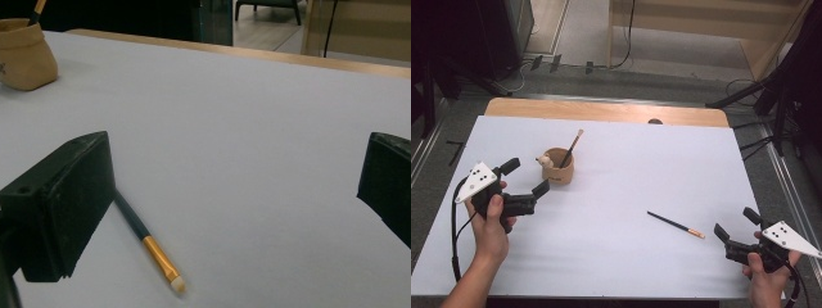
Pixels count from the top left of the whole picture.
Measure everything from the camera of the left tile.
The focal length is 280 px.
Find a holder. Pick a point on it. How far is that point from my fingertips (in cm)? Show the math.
Where the fingertips would meet: pixel (244, 169), depth ≈ 11.2 cm
Holder: pixel (18, 52), depth ≈ 35.1 cm
Ahead = object depth − fingertip depth = 35.1 − 11.2 = 23.9 cm
Right of the fingertips ≈ -26.6 cm
Down from the fingertips ≈ -13.6 cm
Total distance = √(ahead² + right² + down²) = √(23.9² + (-26.6)² + (-13.6)²) = 38.3 cm
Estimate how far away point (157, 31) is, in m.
1.520
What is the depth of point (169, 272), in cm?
16.1
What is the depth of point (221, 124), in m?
0.296
